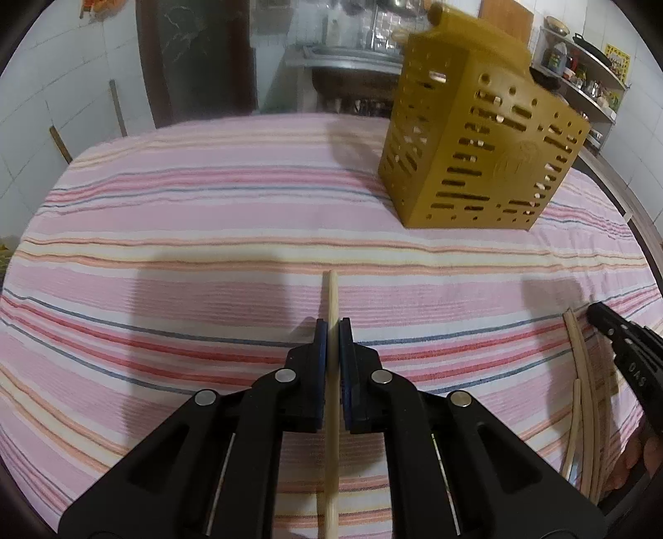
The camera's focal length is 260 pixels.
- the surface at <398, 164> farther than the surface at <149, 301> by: 5 cm
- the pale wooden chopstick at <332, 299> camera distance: 13 cm
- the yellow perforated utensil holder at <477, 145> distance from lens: 12 cm
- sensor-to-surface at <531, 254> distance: 17 cm
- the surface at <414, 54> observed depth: 11 cm
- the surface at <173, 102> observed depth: 103 cm
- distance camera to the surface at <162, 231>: 15 cm
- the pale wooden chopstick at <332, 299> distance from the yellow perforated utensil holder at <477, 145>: 12 cm
